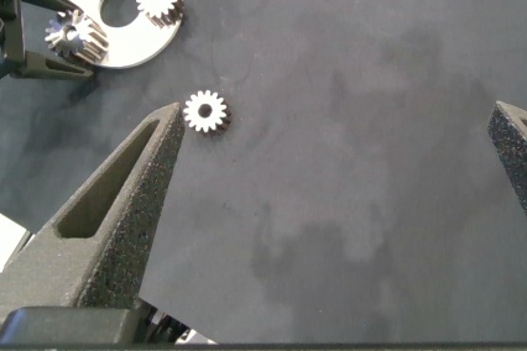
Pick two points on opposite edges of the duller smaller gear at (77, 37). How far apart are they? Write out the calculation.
Real span ~ 4.8 cm
Opposite edges: (63, 57), (91, 19)
Span in the image = sqrt((91 - 63)**2 + (57 - 19)**2) = 47 px
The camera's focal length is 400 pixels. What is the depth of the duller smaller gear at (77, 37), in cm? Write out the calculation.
Distance from the camera = focal length * real span / span in the image = 400 * 4.8 / 47 = 40.9 cm
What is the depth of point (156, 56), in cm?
43.4
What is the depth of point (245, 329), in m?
0.381
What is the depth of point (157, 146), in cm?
10.2
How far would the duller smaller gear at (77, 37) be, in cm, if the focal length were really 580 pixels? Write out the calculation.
Distance from the camera = focal length * real span / span in the image = 580 * 4.8 / 47 = 59.2 cm
